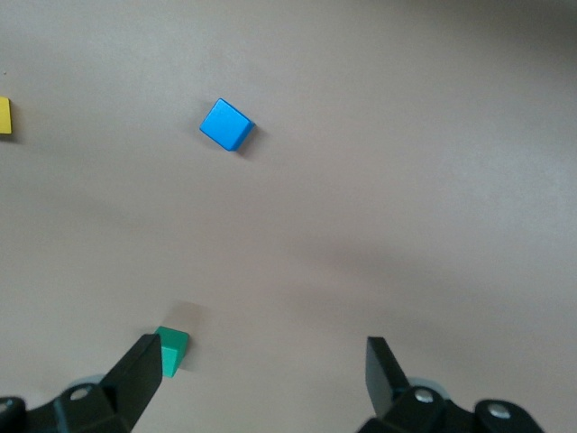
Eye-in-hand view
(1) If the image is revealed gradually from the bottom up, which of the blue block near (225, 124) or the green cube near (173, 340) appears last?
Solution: the blue block
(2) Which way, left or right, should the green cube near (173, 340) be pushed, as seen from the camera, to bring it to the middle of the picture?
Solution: right
